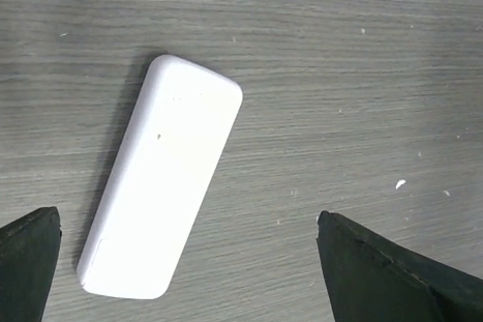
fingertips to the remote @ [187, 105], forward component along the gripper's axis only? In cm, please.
8.7 centimetres

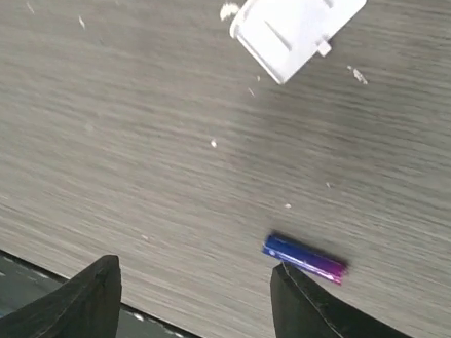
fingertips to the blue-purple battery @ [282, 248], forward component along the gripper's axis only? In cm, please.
5.2 centimetres

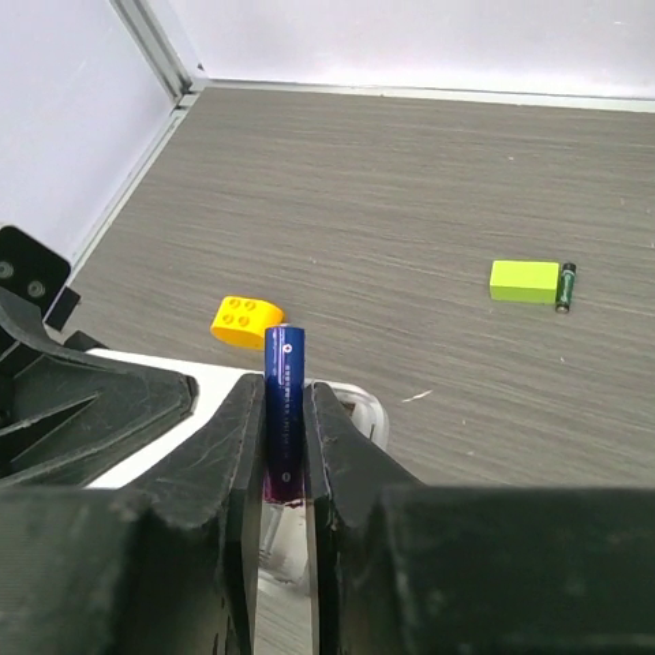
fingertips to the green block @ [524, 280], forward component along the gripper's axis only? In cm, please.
24.4 centimetres

